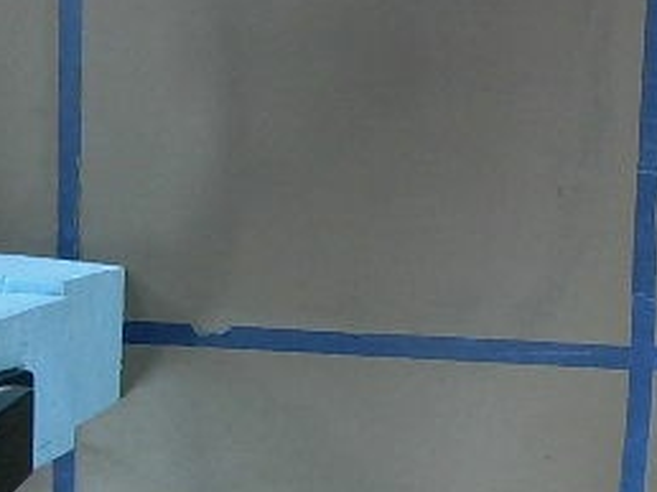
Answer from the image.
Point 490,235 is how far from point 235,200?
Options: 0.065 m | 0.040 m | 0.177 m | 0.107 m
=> 0.107 m
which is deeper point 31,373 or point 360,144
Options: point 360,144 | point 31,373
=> point 360,144
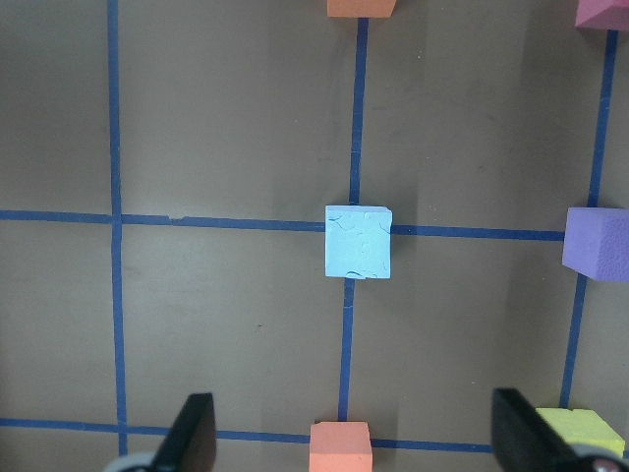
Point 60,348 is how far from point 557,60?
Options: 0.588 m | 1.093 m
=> 0.588 m
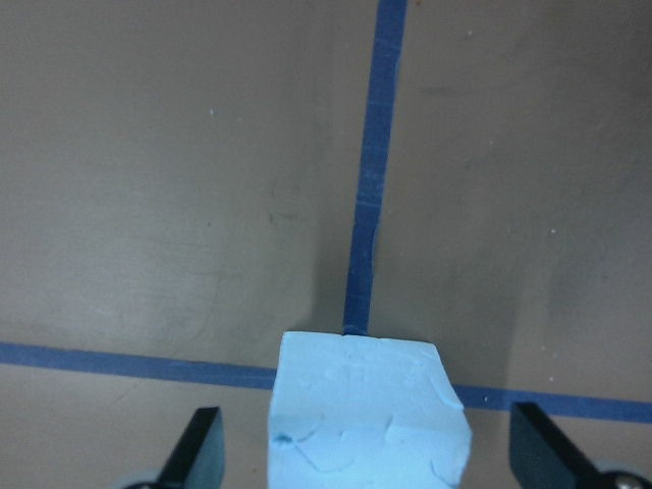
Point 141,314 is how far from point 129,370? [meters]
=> 0.026 m
